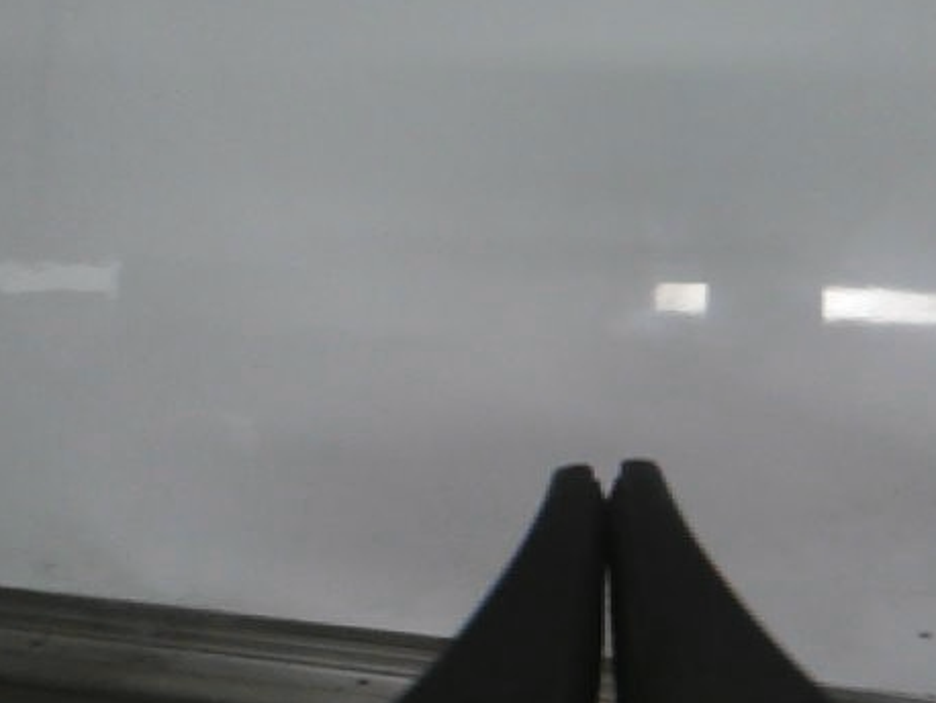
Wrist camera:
The Euclidean distance from the gripper fingertips to the whiteboard seen at x=563, y=103 is 11.9 cm.
